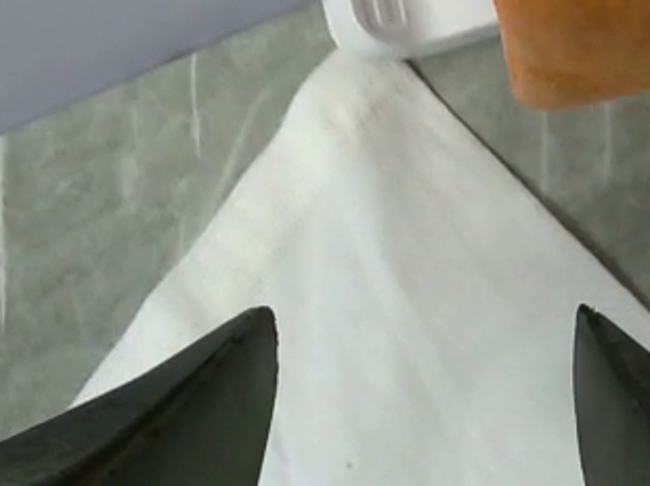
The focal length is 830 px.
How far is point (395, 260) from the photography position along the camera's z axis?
23.6 centimetres

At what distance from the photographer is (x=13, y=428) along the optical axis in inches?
12.05

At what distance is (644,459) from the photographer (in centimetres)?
8.7

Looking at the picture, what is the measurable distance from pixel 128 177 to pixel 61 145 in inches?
1.13

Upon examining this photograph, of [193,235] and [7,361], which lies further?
[7,361]

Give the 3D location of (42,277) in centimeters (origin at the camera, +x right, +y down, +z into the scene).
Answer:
(-9.4, 1.1, 29.5)

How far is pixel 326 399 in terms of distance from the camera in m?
0.250

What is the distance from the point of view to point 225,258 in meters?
0.261

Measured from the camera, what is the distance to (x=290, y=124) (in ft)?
0.802

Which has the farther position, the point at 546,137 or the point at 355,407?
the point at 355,407

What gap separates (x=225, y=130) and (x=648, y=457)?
0.636 ft

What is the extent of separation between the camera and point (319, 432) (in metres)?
0.252

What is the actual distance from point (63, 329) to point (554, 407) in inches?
6.56

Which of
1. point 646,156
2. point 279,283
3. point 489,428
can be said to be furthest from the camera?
point 279,283

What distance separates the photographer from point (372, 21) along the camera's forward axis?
0.674 feet

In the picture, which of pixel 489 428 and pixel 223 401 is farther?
pixel 489 428

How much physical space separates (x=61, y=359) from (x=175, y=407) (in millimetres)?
207

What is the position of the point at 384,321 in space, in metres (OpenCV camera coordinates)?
(0.018, 0.023, 0.240)

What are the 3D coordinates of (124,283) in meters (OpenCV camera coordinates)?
(-0.064, 0.013, 0.280)

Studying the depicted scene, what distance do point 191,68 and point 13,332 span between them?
114mm

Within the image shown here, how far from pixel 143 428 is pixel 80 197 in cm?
20.3

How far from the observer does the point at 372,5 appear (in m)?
0.205

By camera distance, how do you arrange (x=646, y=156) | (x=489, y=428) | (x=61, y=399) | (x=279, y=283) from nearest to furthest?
(x=646, y=156)
(x=489, y=428)
(x=279, y=283)
(x=61, y=399)
